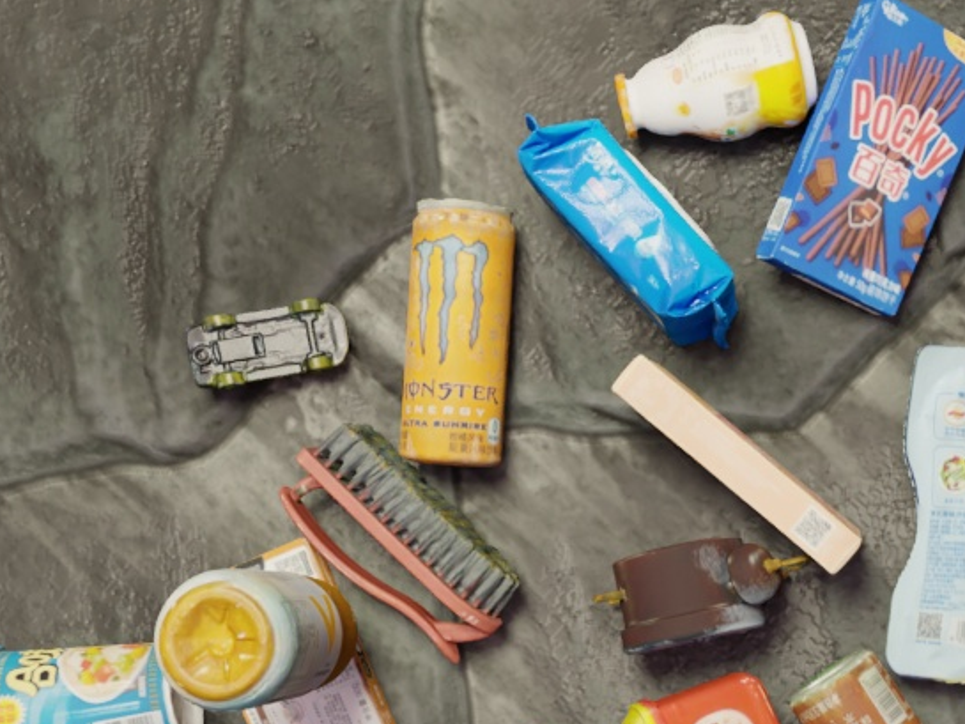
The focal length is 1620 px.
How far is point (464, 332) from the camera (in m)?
0.89
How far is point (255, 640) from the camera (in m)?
0.81
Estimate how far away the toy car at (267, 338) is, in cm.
93.8
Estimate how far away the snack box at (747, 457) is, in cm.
90.5
